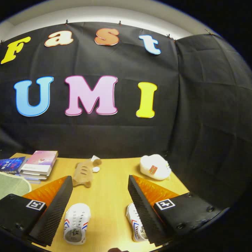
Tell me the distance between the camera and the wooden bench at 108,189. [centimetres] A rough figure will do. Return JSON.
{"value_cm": 46}

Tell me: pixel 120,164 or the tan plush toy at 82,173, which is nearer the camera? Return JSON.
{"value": "tan plush toy at 82,173"}

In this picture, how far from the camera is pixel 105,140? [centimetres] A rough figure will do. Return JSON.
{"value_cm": 81}

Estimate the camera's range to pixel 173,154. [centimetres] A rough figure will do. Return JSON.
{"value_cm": 98}

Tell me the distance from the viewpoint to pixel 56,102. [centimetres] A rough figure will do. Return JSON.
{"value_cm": 66}

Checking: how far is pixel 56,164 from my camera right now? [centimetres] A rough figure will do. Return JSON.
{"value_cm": 61}

